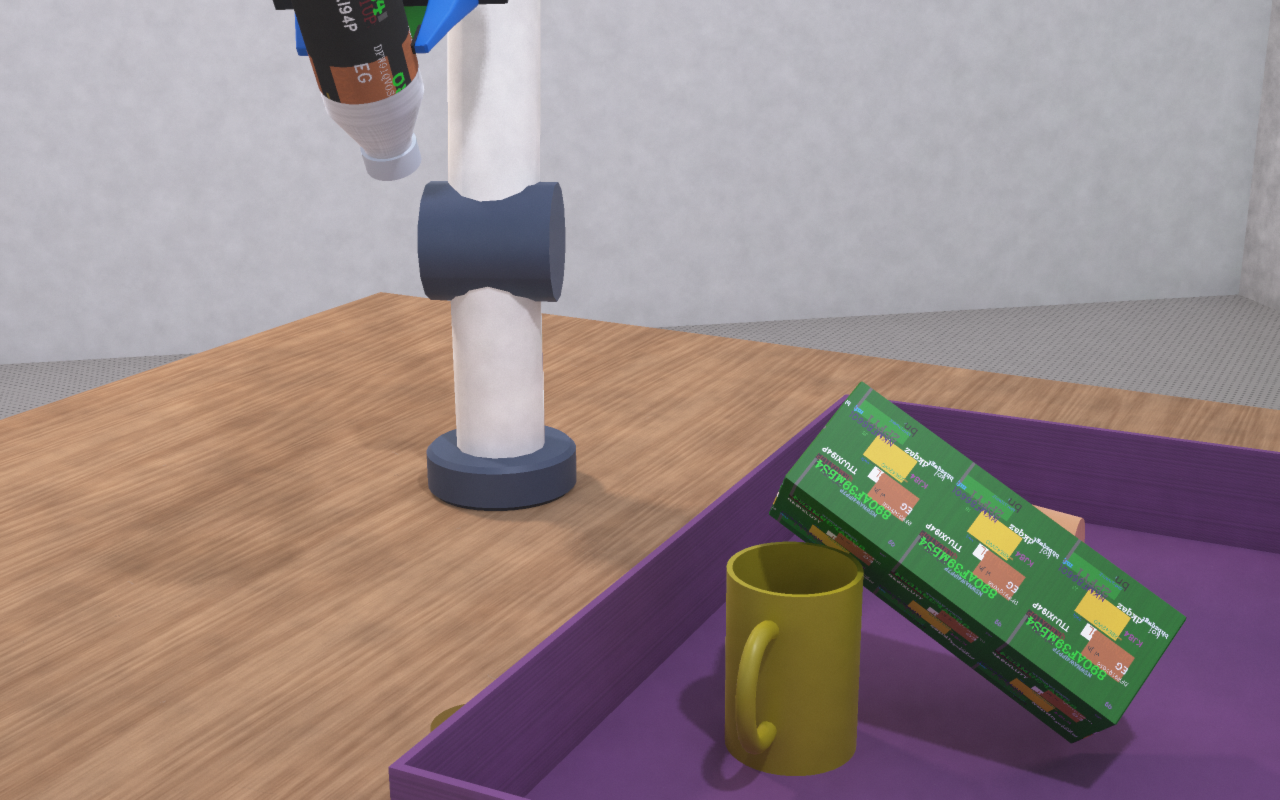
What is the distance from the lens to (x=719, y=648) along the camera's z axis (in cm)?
92.0

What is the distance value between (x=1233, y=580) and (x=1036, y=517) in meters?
0.310

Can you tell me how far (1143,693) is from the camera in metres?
0.864

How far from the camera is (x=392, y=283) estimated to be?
422.6cm

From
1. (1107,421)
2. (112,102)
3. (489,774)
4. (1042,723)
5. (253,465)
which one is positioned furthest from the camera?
(112,102)

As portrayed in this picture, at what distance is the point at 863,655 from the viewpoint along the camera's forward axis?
0.910 metres

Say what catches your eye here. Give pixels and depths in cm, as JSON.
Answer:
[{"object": "bottle", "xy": [367, 77], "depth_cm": 74.3}, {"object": "box", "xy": [977, 566], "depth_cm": 76.4}]

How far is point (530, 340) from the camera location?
1140 mm

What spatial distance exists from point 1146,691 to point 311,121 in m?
3.516

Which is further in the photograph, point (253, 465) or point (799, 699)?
point (253, 465)

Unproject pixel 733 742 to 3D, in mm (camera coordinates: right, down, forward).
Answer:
(49, 180, 799)

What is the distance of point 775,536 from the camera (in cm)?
105.3

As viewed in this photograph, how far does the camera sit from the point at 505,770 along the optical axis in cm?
74.4

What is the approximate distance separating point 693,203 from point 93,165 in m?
1.622

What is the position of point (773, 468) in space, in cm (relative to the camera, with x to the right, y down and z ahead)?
(9.1, 4.7, 103.2)

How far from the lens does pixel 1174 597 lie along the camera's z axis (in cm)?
98.5

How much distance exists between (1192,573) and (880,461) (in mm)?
355
